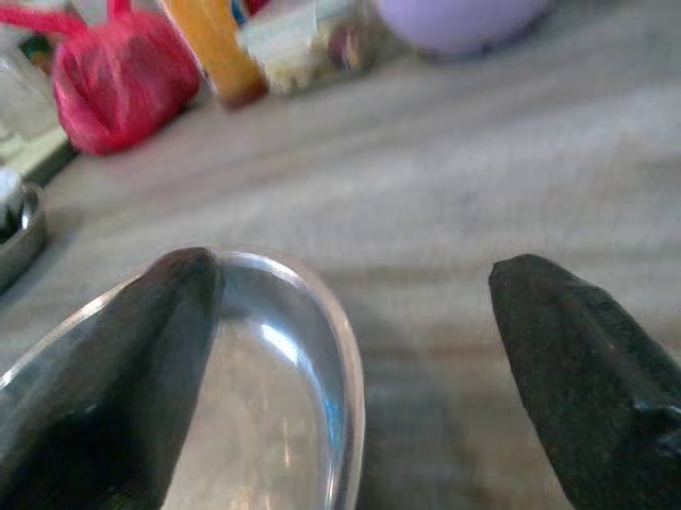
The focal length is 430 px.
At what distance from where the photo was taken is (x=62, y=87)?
414 millimetres

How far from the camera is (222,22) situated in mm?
350

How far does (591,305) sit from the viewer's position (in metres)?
0.070

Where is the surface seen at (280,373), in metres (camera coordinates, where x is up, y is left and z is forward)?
(-0.042, 0.021, 0.145)

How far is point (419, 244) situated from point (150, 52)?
381 mm

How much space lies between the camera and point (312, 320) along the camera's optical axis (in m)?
0.134

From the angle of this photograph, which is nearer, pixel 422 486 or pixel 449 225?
pixel 422 486

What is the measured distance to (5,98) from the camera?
57.5 cm

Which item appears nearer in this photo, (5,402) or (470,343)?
(470,343)

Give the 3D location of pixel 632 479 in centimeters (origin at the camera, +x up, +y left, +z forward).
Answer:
(-3.1, -3.8, 5.7)

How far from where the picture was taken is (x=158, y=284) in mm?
77

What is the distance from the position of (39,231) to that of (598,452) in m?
0.360

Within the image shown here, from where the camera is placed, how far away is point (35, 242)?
0.307m

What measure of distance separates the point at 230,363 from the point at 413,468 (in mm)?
77

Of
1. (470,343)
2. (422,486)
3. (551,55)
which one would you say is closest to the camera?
(422,486)

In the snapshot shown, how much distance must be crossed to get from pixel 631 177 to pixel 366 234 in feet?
0.325

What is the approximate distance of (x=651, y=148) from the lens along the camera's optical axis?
0.520 ft

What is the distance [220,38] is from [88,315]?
0.272 metres

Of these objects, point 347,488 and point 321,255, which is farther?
point 321,255

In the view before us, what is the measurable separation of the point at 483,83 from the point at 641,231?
14.8cm

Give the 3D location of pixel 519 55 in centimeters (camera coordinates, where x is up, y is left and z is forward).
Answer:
(11.6, -10.6, 25.8)

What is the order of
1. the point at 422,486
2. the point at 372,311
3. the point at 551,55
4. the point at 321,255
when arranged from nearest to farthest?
the point at 422,486 < the point at 372,311 < the point at 321,255 < the point at 551,55

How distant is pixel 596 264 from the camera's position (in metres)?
0.130
